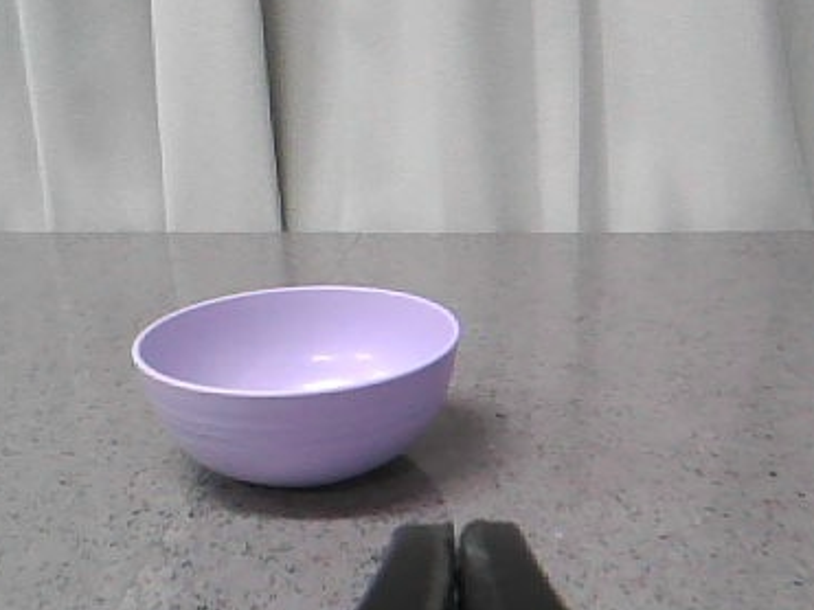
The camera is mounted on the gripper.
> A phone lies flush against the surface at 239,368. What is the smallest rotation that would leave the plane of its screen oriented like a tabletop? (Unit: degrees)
~50 deg.
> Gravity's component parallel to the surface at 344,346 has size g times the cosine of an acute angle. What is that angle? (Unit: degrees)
~33 deg.
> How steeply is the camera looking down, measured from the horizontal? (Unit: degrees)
~18 deg.
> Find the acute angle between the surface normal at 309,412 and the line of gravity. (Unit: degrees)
~78 deg.
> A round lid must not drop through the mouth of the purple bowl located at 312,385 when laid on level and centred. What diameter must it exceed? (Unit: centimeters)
~12.6 centimeters.
